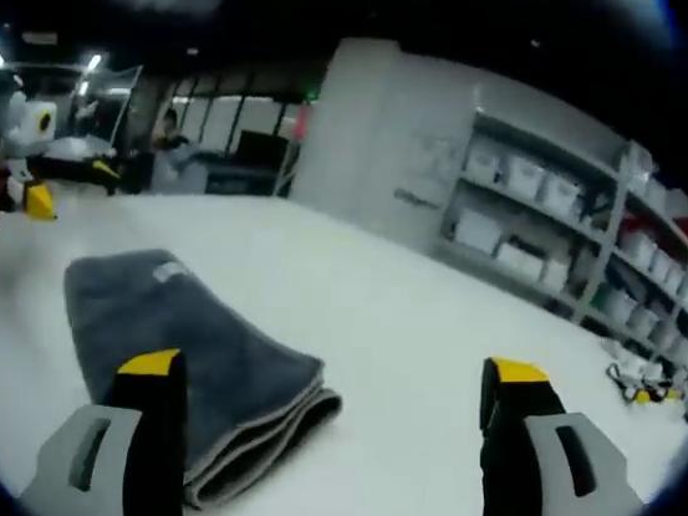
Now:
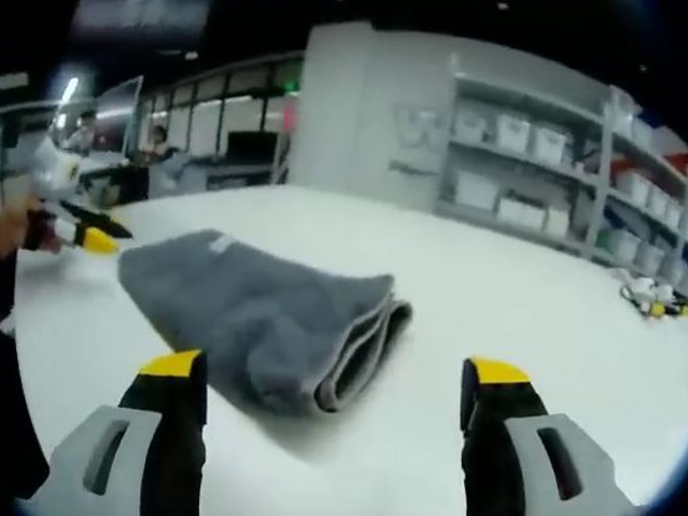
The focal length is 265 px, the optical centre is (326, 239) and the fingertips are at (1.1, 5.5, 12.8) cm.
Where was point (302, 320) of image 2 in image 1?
[213, 390]
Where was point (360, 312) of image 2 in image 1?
[272, 402]
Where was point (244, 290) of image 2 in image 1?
[165, 338]
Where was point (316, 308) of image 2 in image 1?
[232, 380]
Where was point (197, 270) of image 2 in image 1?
[130, 301]
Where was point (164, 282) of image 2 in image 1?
[96, 308]
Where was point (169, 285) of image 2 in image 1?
[99, 314]
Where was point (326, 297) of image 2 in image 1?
[248, 369]
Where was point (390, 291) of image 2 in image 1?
[316, 379]
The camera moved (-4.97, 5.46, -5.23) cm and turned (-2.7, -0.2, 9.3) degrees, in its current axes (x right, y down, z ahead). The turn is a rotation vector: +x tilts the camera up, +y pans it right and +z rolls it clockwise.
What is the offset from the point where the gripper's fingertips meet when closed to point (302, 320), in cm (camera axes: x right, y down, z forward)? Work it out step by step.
In image 1: (213, 390)
Lens distortion: too large to triangulate
Estimated depth ~ 21.7 cm
Right of the camera ~ -2.0 cm
Down from the camera ~ 6.9 cm
Offset = (right, down, depth) - fingertips = (-2.0, 6.9, 21.7) - (1.1, 5.5, 12.8) = (-3.1, 1.4, 8.9) cm
Between the fingers? no
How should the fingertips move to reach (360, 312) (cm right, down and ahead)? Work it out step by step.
In image 1: (272, 402)
Lens distortion: too large to triangulate
Estimated depth ~ 21.9 cm
Right of the camera ~ 2.9 cm
Down from the camera ~ 6.3 cm
Offset = (right, down, depth) - fingertips = (2.9, 6.3, 21.9) - (1.1, 5.5, 12.8) = (1.8, 0.8, 9.1) cm
Between the fingers? no
